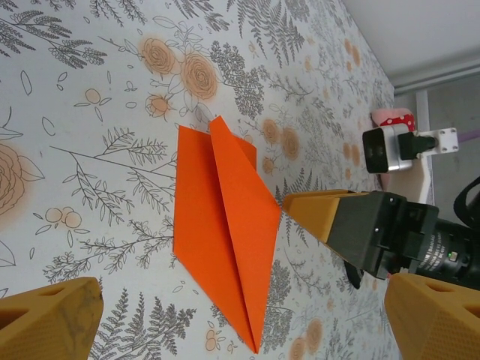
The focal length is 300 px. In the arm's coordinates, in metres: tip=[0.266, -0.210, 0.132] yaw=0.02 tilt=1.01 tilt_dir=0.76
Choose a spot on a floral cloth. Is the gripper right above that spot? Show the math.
Floral cloth: pixel (102, 76)
Where the gripper would land: (85, 263)
Error right in the image ≈ 0.000 m
Error up in the image ≈ 0.118 m
Image right, in the arm's axes = (cos(yaw), sin(yaw)) = (cos(0.02), sin(0.02)) = (1.000, 0.020)
Image up, in the arm's axes = (-sin(yaw), cos(yaw)) = (-0.020, 1.000)
Move = error right × image right + error up × image up = 0.000 × (1.000, 0.020) + 0.118 × (-0.020, 1.000) = (-0.002, 0.118) m
Goal = tip + move = (0.266, -0.210) + (-0.002, 0.118) = (0.264, -0.092) m
Distance to move = √((-0.002)² + 0.118²) = 0.118 m
Lined up (within 0.02 m)? 0.118 ≥ 0.02, so no
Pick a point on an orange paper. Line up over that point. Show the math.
Orange paper: pixel (227, 211)
Where the gripper would land: (85, 263)
Error right in the image ≈ 0.106 m
Error up in the image ≈ 0.034 m
Image right, in the arm's axes = (cos(yaw), sin(yaw)) = (cos(0.02), sin(0.02)) = (1.000, 0.020)
Image up, in the arm's axes = (-sin(yaw), cos(yaw)) = (-0.020, 1.000)
Move = error right × image right + error up × image up = 0.106 × (1.000, 0.020) + 0.034 × (-0.020, 1.000) = (0.105, 0.036) m
Goal = tip + move = (0.266, -0.210) + (0.105, 0.036) = (0.371, -0.174) m
Distance to move = √(0.105² + 0.036²) = 0.111 m
Lined up to begin with (within 0.02 m)? 0.111 ≥ 0.02, so no
